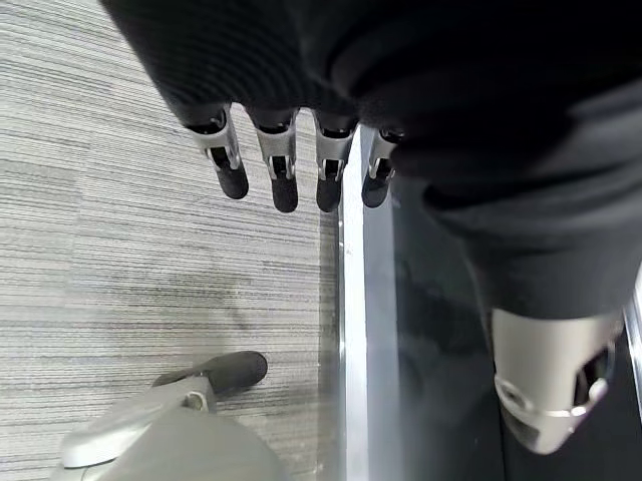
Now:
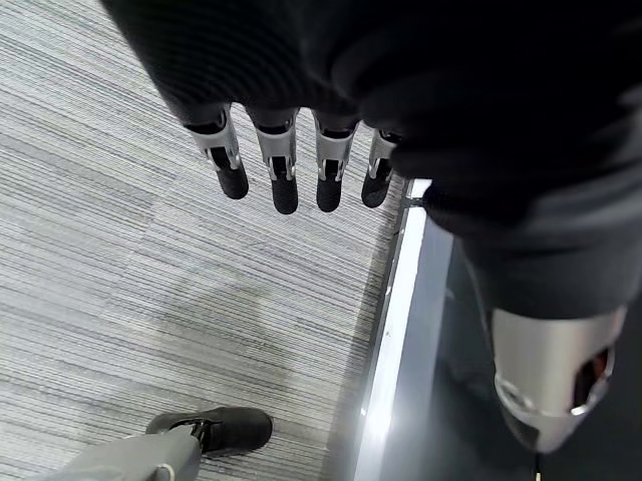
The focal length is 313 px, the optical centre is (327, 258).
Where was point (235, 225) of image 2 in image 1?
[171, 184]
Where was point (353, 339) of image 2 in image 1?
[320, 268]
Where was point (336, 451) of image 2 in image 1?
[327, 364]
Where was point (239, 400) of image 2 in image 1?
[230, 346]
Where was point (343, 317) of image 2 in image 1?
[306, 250]
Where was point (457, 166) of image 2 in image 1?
on the gripper
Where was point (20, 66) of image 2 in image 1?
out of view
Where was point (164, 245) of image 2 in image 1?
[103, 220]
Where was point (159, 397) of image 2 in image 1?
[153, 363]
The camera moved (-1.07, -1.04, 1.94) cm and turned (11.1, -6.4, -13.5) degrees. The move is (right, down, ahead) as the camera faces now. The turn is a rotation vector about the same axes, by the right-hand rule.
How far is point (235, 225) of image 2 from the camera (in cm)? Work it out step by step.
In image 1: (171, 184)
Lens distortion: small
Corrected for the turn = (171, 184) rotated by (-11.1, 6.4, 13.5) degrees = (230, 220)
Disparity in x = 230 − 235 = -5 px, too small to triangulate
Depth by eye ≈ 56.1 cm
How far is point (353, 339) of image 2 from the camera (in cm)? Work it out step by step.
In image 1: (320, 268)
Lens distortion: small
Corrected for the turn = (320, 268) rotated by (-11.1, 6.4, 13.5) degrees = (346, 332)
Disparity in x = 346 − 353 = -7 px, too small to triangulate
Depth by eye ≈ 57.5 cm
